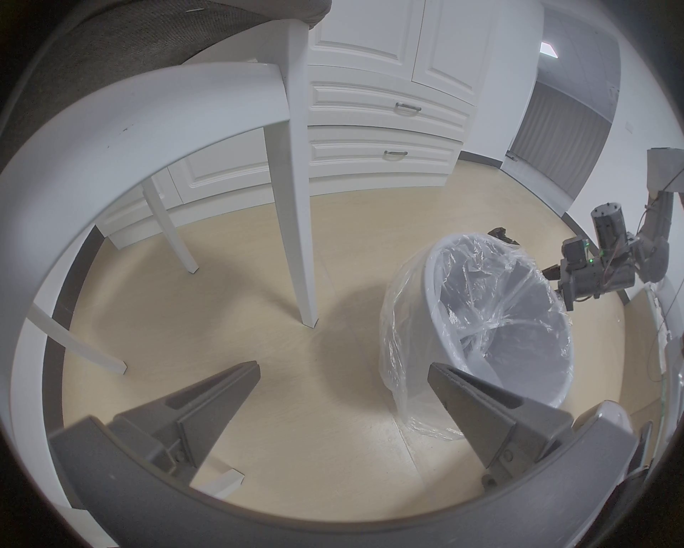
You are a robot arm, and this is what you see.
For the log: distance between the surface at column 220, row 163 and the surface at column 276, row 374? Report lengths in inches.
23.8
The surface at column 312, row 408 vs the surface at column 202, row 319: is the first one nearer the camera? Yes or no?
Yes
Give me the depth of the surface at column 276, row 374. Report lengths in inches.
12.1
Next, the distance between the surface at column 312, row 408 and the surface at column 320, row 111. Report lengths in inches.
29.2
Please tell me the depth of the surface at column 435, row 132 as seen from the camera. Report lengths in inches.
23.3
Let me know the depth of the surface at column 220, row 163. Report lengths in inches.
17.8
